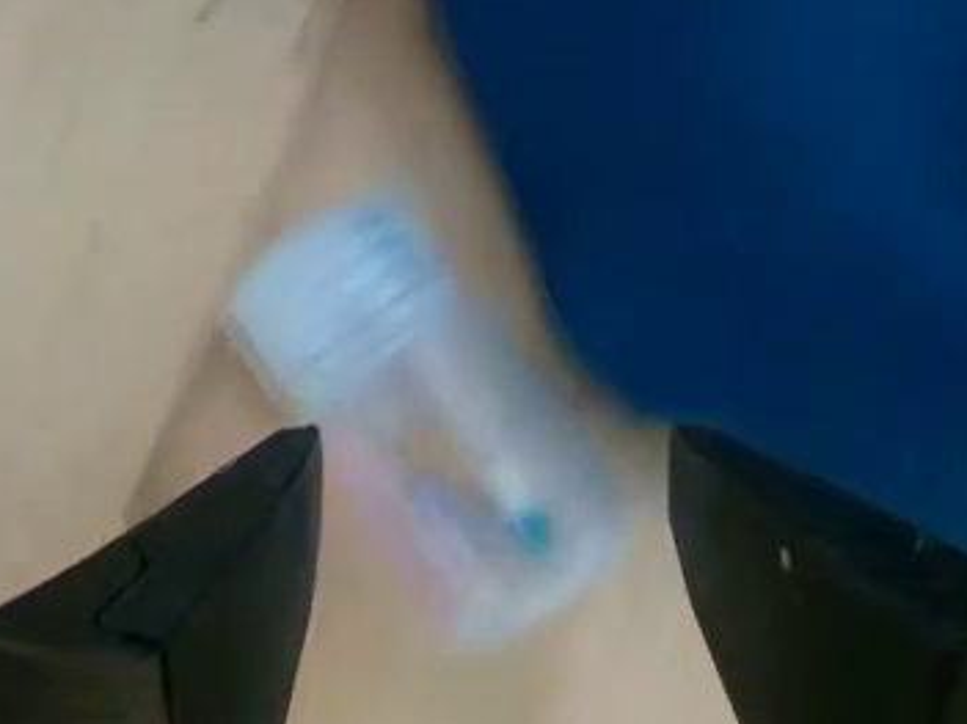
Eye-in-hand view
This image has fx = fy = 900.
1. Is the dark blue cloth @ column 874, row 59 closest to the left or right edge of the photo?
Right
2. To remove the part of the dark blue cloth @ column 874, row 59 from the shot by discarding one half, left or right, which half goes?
Right
